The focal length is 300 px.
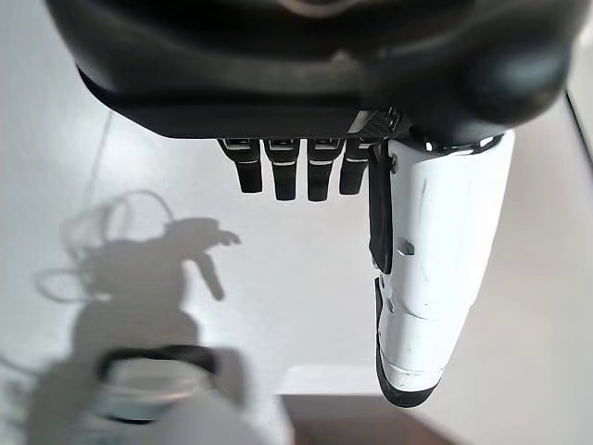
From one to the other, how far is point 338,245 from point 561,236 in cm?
98.4

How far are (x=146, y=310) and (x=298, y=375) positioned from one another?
0.270 meters

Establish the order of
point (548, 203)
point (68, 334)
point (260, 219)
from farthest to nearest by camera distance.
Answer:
point (548, 203) > point (260, 219) > point (68, 334)

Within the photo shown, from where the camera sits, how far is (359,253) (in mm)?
647

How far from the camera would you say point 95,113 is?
0.474 meters

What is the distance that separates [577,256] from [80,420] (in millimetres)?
1487

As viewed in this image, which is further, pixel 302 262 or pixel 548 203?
pixel 548 203

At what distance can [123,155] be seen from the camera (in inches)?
18.91

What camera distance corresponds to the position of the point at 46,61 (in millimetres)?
456

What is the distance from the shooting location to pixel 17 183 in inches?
16.21

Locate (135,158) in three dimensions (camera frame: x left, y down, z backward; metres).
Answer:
(0.273, -0.094, -0.487)

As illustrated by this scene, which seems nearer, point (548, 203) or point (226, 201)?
point (226, 201)

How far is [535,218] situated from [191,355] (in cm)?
115.2

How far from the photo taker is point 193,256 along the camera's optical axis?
492 mm

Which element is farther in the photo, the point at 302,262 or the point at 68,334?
the point at 302,262

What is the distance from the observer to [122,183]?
0.470 metres

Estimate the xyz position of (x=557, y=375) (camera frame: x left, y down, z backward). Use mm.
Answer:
(-719, 451, -854)

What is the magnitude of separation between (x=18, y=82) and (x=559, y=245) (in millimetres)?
1491

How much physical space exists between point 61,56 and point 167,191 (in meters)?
0.260

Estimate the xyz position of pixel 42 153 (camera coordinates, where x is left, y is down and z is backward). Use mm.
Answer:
(378, -92, -433)

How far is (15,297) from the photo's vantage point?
38.3 cm

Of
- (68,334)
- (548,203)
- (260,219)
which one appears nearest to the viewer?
(68,334)

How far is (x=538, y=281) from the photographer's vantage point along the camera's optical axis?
37.21 inches
